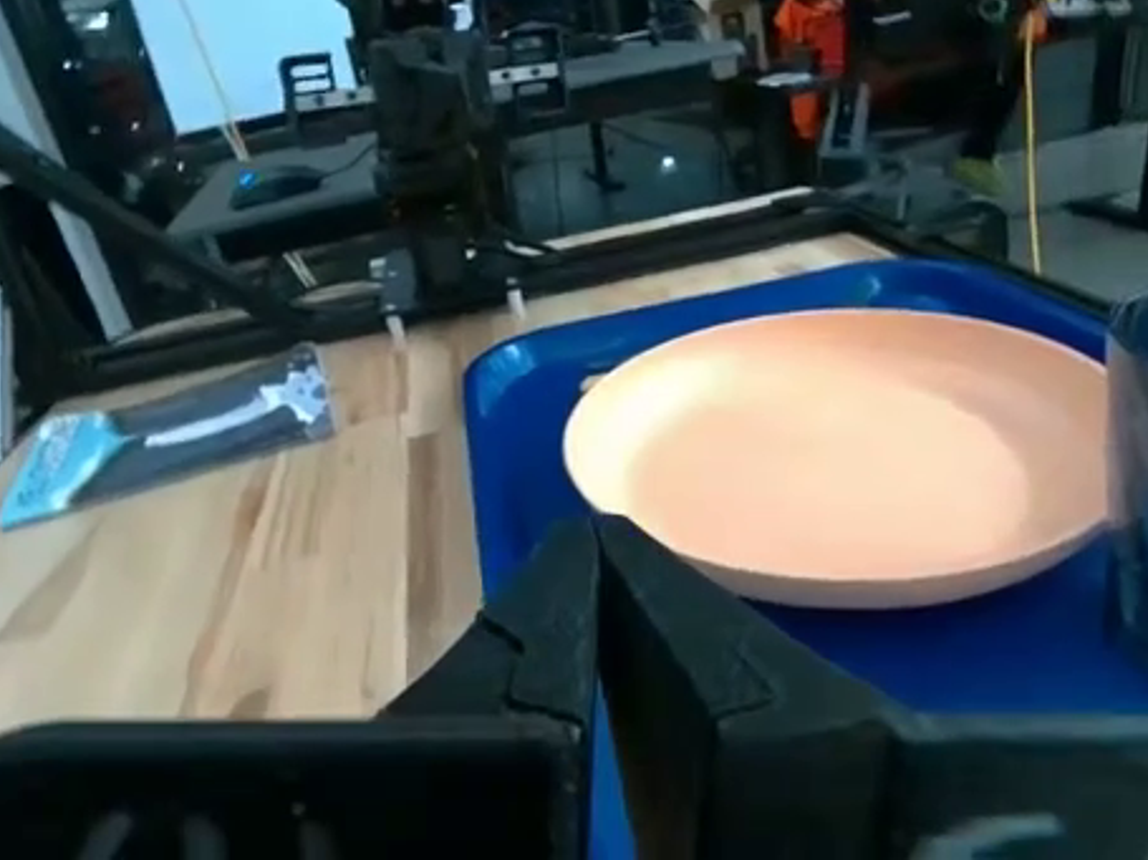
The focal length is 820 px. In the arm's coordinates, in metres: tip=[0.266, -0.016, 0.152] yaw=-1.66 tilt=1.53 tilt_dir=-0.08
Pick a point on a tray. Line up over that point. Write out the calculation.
Tray: pixel (1002, 654)
Spot straight below the gripper: below the image
Gap right in the image ~ 0.129 m
Gap up in the image ~ 0.135 m
Image right, in the arm's axes = (cos(yaw), sin(yaw)) = (cos(-1.66), sin(-1.66)) = (-0.089, -0.996)
Image up, in the arm's axes = (-sin(yaw), cos(yaw)) = (0.996, -0.089)
Move = gap right * image right + gap up * image up = 0.129 * (-0.089, -0.996) + 0.135 * (0.996, -0.089) = (0.123, -0.140) m
New position = tip + move = (0.266, -0.016) + (0.123, -0.140) = (0.389, -0.156) m
Length of the move = sqrt(0.123**2 + (-0.140)**2) = 0.186 m
Lined up already (within 0.02 m)? 0.186 >= 0.02, so no
